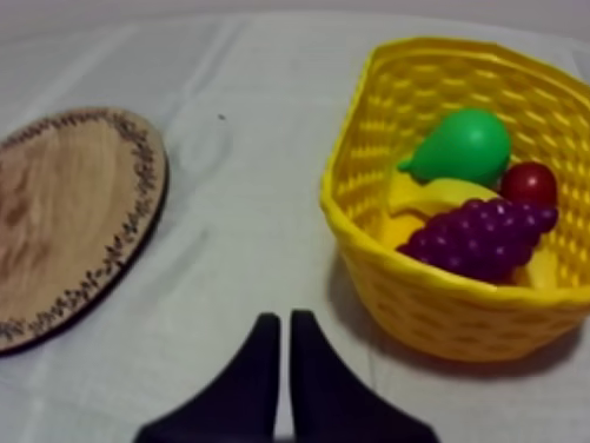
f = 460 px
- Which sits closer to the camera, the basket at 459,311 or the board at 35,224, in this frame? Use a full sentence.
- Depth-wise, of the basket at 459,311 and the board at 35,224, the nearer is the basket.
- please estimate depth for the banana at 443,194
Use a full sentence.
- The depth at the banana at 443,194 is 324 mm.
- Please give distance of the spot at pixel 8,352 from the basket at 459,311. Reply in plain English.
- Straight-line distance, the spot at pixel 8,352 to the basket at 459,311: 319 mm.
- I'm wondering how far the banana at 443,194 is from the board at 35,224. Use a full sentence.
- The distance separating the board at 35,224 and the banana at 443,194 is roughly 357 mm.
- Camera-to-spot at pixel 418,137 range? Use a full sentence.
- The camera sees the spot at pixel 418,137 at a depth of 363 mm.
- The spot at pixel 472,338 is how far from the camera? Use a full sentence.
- The distance from the camera to the spot at pixel 472,338 comes out to 219 mm.
